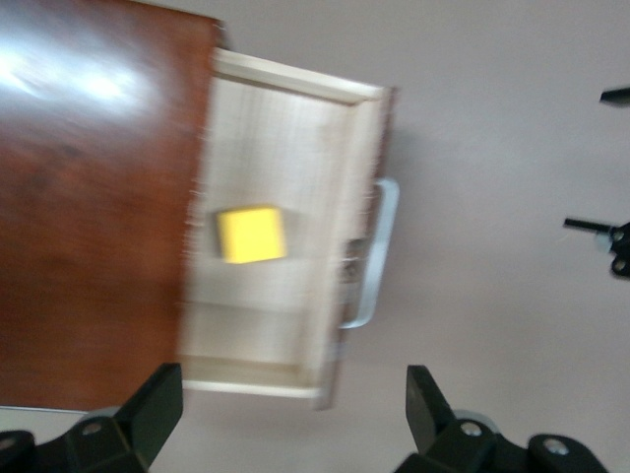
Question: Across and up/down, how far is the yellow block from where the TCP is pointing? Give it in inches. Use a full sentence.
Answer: In the wrist camera view, aligning the jaws with the yellow block takes a move of 2.1 inches to the left and 2.1 inches up.

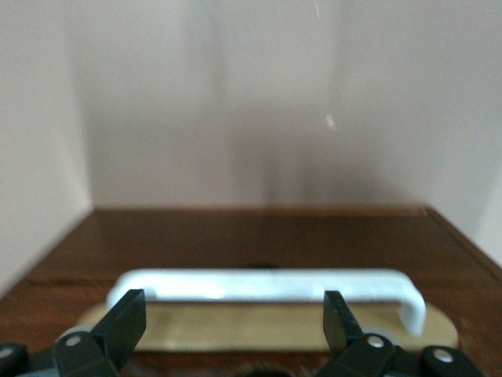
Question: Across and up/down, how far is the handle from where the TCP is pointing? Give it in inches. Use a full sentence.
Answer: In the wrist camera view, aligning the jaws with the handle takes a move of 0.3 inches to the right and 0.5 inches up.

